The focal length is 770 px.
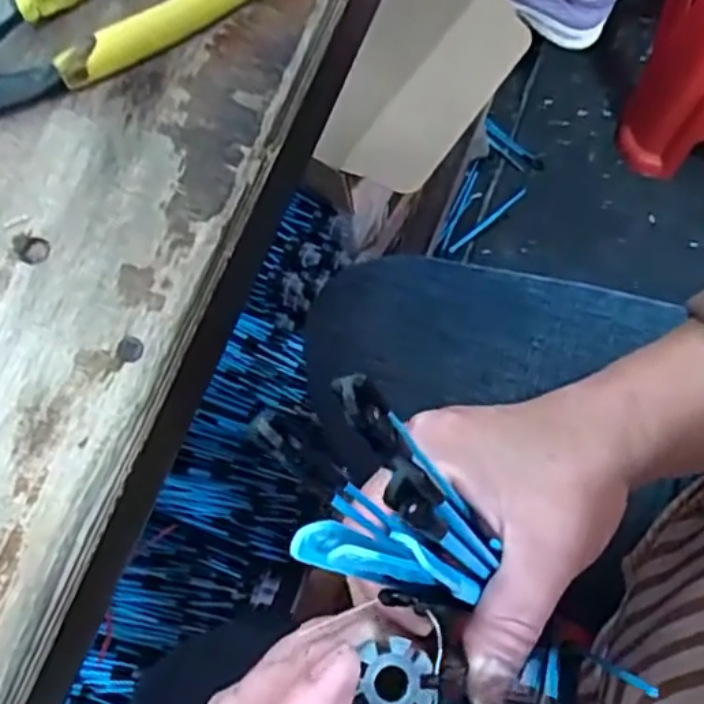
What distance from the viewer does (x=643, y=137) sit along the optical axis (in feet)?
3.650

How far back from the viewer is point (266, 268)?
845 mm

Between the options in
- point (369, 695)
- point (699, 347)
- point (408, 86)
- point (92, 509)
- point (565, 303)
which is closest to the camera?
point (369, 695)

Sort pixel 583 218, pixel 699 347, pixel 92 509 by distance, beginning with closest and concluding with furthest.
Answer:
pixel 92 509, pixel 699 347, pixel 583 218

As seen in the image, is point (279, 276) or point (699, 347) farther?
point (279, 276)

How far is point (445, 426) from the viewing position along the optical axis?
23.9 centimetres

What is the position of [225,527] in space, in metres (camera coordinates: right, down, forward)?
(-0.125, 0.176, 0.776)

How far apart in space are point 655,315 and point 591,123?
85.3cm

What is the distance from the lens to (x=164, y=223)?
265mm

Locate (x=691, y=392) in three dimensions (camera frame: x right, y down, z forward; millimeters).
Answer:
(116, 14, 257)

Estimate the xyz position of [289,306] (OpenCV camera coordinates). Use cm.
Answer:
(-7.2, -5.3, 92.2)

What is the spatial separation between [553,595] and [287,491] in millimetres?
522

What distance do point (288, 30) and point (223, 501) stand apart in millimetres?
543

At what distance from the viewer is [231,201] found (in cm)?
26.6

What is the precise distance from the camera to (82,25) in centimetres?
29.7

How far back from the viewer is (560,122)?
3.863 feet

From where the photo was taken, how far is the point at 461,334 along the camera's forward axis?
1.391 ft

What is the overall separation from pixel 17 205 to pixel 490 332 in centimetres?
24.2

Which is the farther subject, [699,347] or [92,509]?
[699,347]

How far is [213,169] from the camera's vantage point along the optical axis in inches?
10.58

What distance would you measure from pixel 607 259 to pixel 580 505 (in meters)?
0.942

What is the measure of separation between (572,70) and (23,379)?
1.102 m
